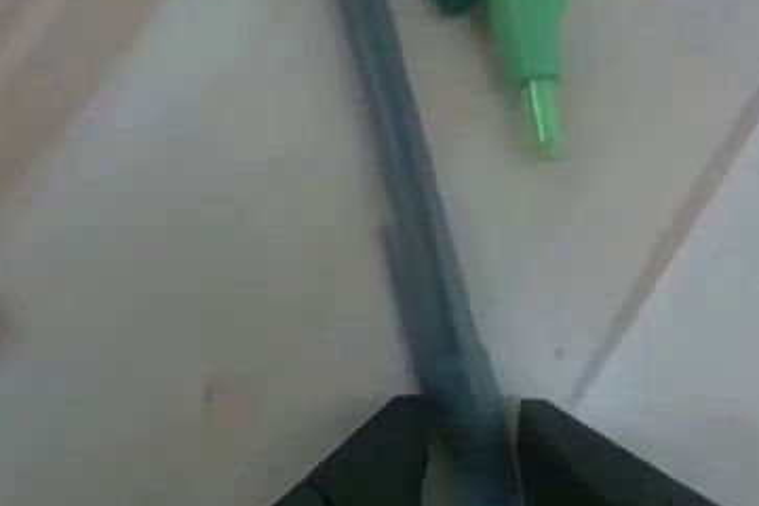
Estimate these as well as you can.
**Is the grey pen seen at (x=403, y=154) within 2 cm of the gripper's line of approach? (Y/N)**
N.

